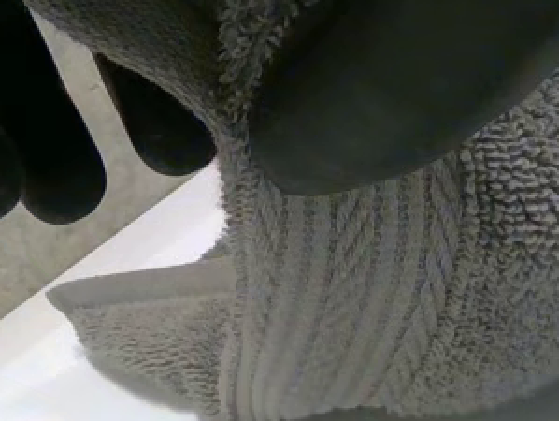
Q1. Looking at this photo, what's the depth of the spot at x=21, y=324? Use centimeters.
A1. 58.0 centimeters

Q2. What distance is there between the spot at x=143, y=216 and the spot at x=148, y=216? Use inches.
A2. 0.5 inches

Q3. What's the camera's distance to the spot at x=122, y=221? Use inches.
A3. 26.6 inches

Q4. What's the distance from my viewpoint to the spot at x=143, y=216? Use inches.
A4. 26.4 inches

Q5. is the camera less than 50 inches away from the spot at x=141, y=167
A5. yes

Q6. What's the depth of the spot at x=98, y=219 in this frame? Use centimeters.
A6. 66.9 centimeters

